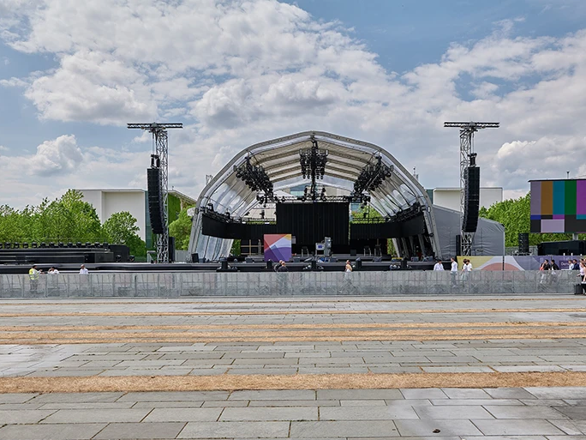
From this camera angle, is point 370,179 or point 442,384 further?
point 370,179

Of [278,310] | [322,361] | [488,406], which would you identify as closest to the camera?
[488,406]

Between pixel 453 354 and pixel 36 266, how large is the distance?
33.4m

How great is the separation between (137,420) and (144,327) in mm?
8897

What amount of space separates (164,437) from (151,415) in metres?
0.93

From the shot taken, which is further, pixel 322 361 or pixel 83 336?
pixel 83 336

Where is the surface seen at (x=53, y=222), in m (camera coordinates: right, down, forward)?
(-30.47, 0.33, 74.01)

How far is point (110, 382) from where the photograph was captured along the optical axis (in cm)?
882

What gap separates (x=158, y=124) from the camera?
41.0 m

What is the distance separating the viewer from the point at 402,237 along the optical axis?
62.0m

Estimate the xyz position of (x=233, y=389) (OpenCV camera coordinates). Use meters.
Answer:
(-0.85, 2.44, 8.23)

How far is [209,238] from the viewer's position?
61550mm

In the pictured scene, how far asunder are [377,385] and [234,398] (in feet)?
6.87

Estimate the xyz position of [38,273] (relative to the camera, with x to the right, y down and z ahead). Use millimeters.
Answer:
(-12316, 2579, 28234)

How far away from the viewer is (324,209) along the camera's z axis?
193 feet

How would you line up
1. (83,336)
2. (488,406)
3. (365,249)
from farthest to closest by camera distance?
(365,249) > (83,336) > (488,406)

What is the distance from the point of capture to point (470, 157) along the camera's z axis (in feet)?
128

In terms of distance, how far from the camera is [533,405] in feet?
23.3

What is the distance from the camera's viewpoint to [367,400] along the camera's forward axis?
752 centimetres

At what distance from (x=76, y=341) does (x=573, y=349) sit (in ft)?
35.0

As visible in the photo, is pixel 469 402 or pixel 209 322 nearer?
pixel 469 402

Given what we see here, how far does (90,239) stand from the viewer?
7805cm

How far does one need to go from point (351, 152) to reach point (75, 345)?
39.8 m
